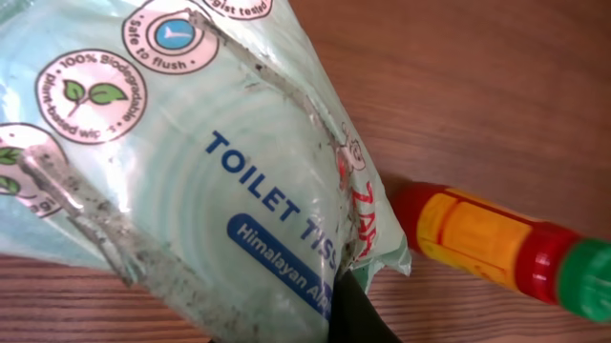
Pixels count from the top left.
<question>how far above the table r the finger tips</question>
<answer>153 mm</answer>
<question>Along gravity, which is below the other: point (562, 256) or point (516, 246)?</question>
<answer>point (516, 246)</answer>
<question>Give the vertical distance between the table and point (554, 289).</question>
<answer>139 mm</answer>
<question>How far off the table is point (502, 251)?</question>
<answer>112 mm</answer>
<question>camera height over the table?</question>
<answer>238 mm</answer>
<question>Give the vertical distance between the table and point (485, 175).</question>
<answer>0 mm</answer>
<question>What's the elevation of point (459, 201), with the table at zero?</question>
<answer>69 mm</answer>
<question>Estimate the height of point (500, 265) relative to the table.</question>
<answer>112 mm</answer>
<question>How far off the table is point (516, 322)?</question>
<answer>0 mm</answer>
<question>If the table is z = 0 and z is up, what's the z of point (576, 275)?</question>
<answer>147 mm</answer>
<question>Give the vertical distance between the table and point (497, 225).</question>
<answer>103 mm</answer>
